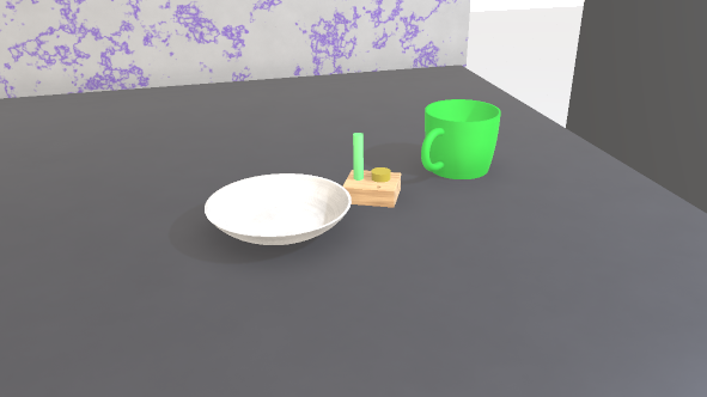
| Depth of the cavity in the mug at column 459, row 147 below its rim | 74 mm |
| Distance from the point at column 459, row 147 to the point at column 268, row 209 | 242 mm |
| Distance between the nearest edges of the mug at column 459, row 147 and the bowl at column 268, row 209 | 112 mm |
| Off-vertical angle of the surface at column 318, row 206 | 60 deg |
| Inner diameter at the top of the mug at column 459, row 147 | 89 mm |
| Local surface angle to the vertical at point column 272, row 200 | 60 deg |
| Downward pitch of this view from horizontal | 25 deg |
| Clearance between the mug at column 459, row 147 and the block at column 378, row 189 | 28 mm |
